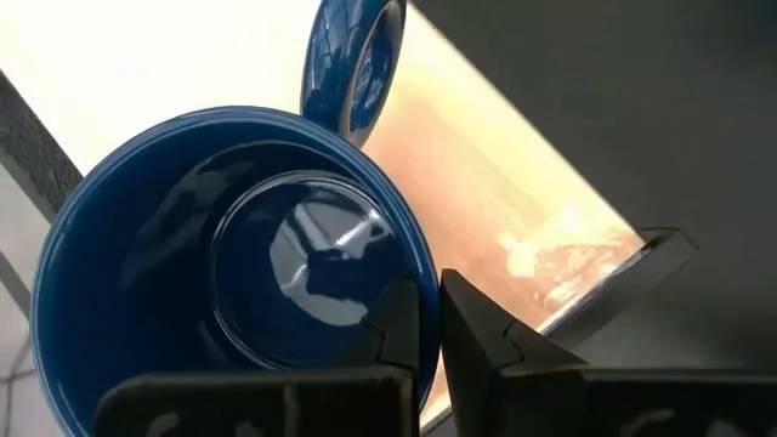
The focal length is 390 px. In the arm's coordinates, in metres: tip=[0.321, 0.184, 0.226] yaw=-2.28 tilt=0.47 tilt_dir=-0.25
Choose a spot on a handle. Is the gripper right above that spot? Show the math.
Handle: pixel (355, 43)
Going straight down, the gripper lands at: (464, 263)
Gap right in the picture ≈ -0.019 m
Gap up in the picture ≈ 0.072 m
Picture right, in the arm's axes = (cos(yaw), sin(yaw)) = (cos(-2.28), sin(-2.28)) = (-0.651, -0.759)
Picture up, in the arm's axes = (-sin(yaw), cos(yaw)) = (0.759, -0.651)
Move = gap right × picture right + gap up × picture up = -0.019 × (-0.651, -0.759) + 0.072 × (0.759, -0.651) = (0.067, -0.032) m
Target = tip + move = (0.321, 0.184) + (0.067, -0.032) = (0.388, 0.152) m
Distance to move = √(0.067² + (-0.032)²) = 0.074 m
Lined up (within 0.02 m)? 0.074 ≥ 0.02, so no
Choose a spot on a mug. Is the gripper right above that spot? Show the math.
Mug: pixel (236, 236)
Going straight down, the gripper lands at: (464, 263)
Gap right in the picture ≈ -0.078 m
Gap up in the picture ≈ 0.017 m
Picture right, in the arm's axes = (cos(yaw), sin(yaw)) = (cos(-2.28), sin(-2.28)) = (-0.651, -0.759)
Picture up, in the arm's axes = (-sin(yaw), cos(yaw)) = (0.759, -0.651)
Move = gap right × picture right + gap up × picture up = -0.078 × (-0.651, -0.759) + 0.017 × (0.759, -0.651) = (0.064, 0.048) m
Target = tip + move = (0.321, 0.184) + (0.064, 0.048) = (0.385, 0.232) m
Distance to move = √(0.064² + 0.048²) = 0.080 m
Lined up (within 0.02 m)? 0.080 ≥ 0.02, so no
